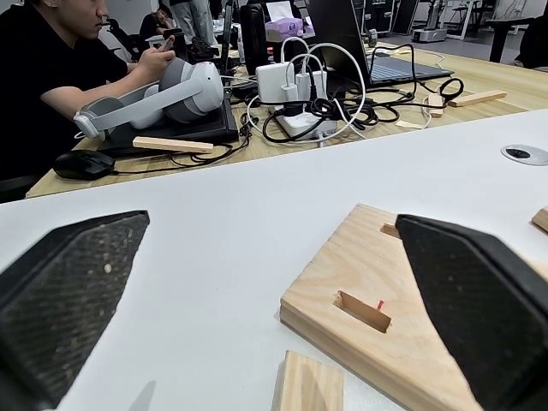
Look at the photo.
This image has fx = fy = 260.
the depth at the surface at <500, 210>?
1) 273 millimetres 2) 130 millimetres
1
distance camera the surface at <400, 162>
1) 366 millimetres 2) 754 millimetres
1
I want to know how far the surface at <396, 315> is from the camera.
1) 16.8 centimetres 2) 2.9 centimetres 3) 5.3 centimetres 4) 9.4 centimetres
1
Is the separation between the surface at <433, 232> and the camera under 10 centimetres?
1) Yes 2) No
1
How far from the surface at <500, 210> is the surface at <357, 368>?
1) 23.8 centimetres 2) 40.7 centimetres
1
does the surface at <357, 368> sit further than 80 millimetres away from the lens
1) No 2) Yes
2
